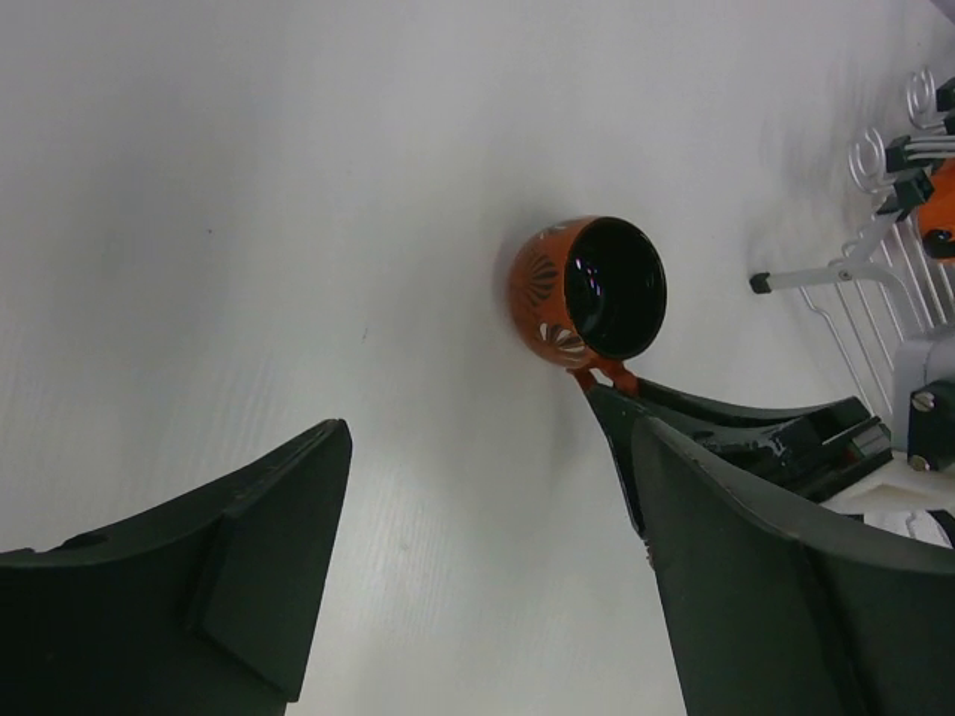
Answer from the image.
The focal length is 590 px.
Query: the depth at the orange-red mug near <588, 279>?
Result: About 13.3 inches
Query: Set the gripper width for the orange-red mug near <588, 279>: how wide is it?
Result: About 3.4 inches
